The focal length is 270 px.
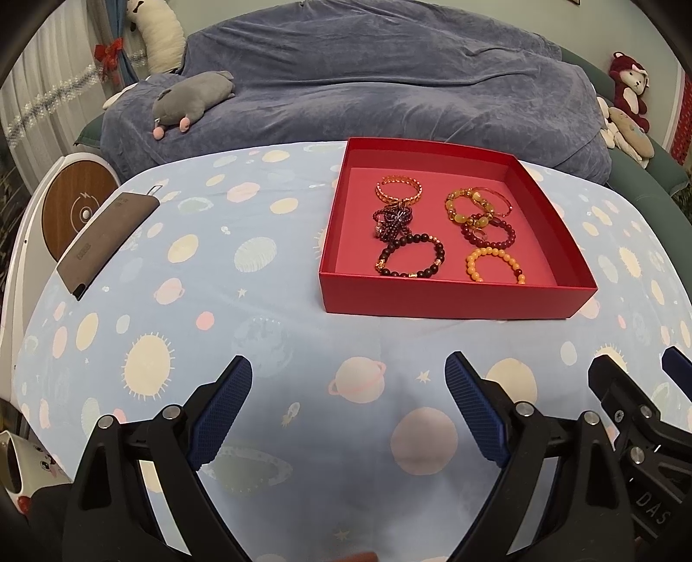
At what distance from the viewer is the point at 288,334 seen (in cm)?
20.5

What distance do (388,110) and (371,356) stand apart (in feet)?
2.627

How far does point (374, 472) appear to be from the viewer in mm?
139

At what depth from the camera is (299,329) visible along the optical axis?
20.7 cm

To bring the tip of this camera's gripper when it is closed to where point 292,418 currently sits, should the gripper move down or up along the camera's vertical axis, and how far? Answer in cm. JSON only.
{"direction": "down", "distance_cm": 6.1}

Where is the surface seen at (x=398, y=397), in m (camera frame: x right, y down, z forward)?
(0.036, 0.081, 0.170)

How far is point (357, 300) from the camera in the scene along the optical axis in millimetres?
192

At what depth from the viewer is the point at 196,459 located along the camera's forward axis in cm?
5.2

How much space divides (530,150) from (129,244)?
1137mm

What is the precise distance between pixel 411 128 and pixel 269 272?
2.391ft

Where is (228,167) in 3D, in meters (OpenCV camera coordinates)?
(-0.200, -0.193, 0.391)

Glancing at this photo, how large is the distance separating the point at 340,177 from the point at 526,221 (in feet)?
0.776

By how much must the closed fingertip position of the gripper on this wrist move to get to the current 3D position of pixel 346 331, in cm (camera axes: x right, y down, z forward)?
(0.0, 0.4, 7.3)

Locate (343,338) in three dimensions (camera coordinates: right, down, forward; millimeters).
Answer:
(-3, 44, 200)

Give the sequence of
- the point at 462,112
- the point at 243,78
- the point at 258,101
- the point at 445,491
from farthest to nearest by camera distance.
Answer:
the point at 243,78 > the point at 258,101 > the point at 462,112 > the point at 445,491

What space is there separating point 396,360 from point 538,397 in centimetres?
12.6

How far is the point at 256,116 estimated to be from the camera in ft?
2.443

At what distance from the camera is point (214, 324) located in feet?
0.694

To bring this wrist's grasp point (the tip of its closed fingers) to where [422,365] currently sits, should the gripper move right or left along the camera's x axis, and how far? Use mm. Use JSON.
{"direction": "right", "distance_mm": 56}

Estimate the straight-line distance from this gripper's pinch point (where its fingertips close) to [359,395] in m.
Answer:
0.063

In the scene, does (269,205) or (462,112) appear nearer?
(269,205)

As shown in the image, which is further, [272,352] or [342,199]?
[342,199]

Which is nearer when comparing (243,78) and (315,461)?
(315,461)

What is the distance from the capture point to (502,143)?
71.1cm

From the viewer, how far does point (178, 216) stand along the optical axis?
1.035ft

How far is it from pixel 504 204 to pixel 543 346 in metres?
0.200

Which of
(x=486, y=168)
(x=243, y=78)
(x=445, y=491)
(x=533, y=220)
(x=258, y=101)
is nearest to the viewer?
(x=445, y=491)
